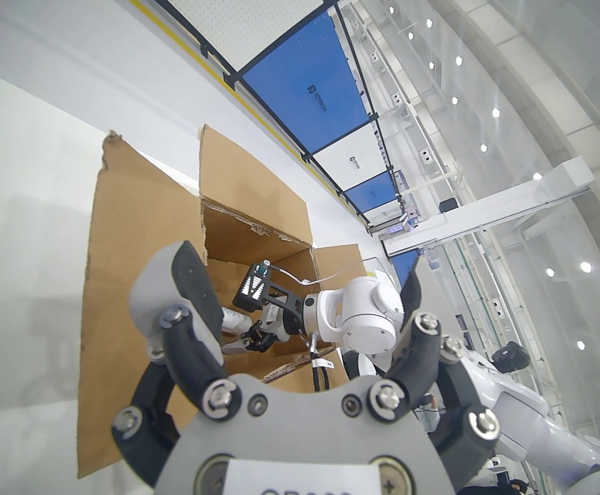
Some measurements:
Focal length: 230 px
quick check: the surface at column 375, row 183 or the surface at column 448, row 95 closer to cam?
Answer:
The surface at column 375, row 183
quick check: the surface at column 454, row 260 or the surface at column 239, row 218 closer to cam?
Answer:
The surface at column 239, row 218
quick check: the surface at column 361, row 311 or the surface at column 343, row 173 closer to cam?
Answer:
The surface at column 361, row 311
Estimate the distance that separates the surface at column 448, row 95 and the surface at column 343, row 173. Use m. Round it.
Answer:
About 4.5 m
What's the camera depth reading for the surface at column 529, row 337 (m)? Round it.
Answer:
About 5.4 m
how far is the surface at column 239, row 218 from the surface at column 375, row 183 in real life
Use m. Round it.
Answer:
About 4.4 m
